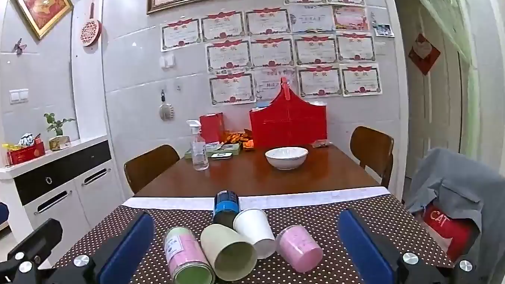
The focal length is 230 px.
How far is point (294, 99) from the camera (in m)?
1.169
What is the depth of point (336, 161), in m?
0.895
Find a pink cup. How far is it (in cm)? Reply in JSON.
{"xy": [295, 245], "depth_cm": 35.1}
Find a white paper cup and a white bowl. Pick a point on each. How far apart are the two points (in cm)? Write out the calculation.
White paper cup: pixel (251, 223), depth ~ 42.6 cm
White bowl: pixel (295, 157), depth ~ 83.7 cm
Gap across the image ~ 20.2 cm
Depth gap = 83.7 - 42.6 = 41.1 cm
Straight-line distance = sqrt(gap across the image**2 + depth gap**2) = sqrt(20.2**2 + 41.1**2) = 45.8 cm
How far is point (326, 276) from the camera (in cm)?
32.8
